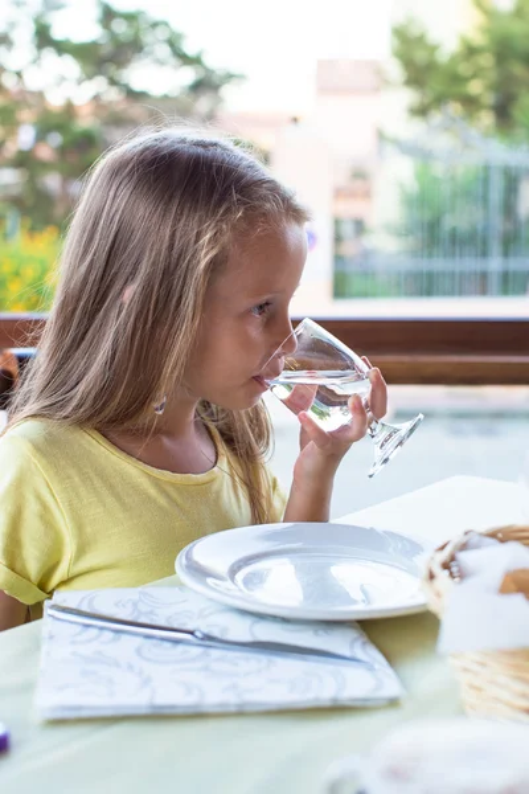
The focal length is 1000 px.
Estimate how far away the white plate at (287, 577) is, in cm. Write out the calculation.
Edges: (175, 571), (421, 571)
Real span across the view ≈ 20.6 cm
Apparent span = 421 - 175 = 246 px
Distance = focal length × real span / apparent span = 1000 × 20.6 / 246 = 83.7 cm
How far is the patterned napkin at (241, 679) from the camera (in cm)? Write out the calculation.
Edges: (36, 684), (396, 672)
Real span across the view ≈ 22.6 cm
Apparent span = √((396 - 36)² + (684 - 672)²) = 360 px
Distance = focal length × real span / apparent span = 1000 × 22.6 / 360 = 62.8 cm
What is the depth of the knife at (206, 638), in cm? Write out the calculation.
Edges: (48, 612), (365, 665)
Real span across the view ≈ 21.7 cm
Apparent span = √((365 - 48)² + (665 - 612)²) = 321 px
Distance = focal length × real span / apparent span = 1000 × 21.7 / 321 = 67.6 cm
